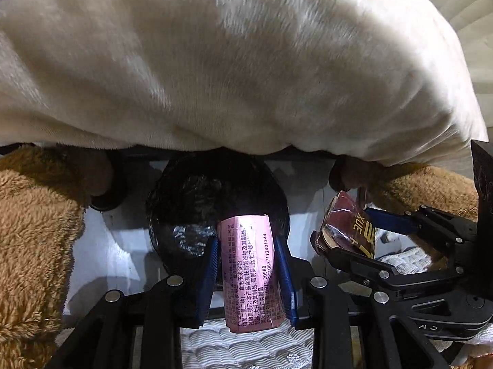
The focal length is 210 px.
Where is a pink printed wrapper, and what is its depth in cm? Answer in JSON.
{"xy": [249, 269], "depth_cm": 9.8}
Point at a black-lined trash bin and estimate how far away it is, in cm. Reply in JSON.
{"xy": [186, 201], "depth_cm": 42.8}
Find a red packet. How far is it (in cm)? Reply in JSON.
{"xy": [346, 231], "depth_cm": 14.7}
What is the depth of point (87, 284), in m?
0.350
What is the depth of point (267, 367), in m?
0.208
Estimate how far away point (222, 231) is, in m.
0.108
